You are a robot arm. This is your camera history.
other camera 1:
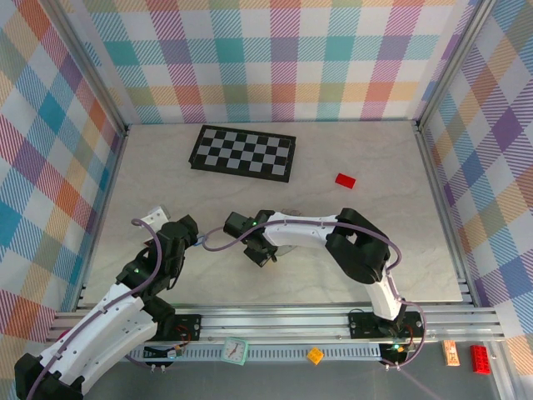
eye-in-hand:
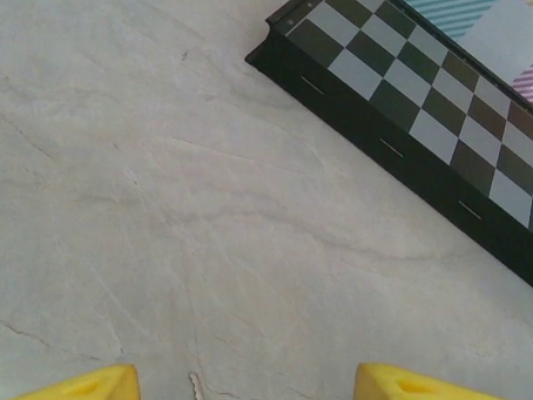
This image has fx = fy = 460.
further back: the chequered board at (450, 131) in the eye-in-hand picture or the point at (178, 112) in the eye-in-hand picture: chequered board at (450, 131) in the eye-in-hand picture
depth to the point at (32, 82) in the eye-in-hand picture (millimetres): 282
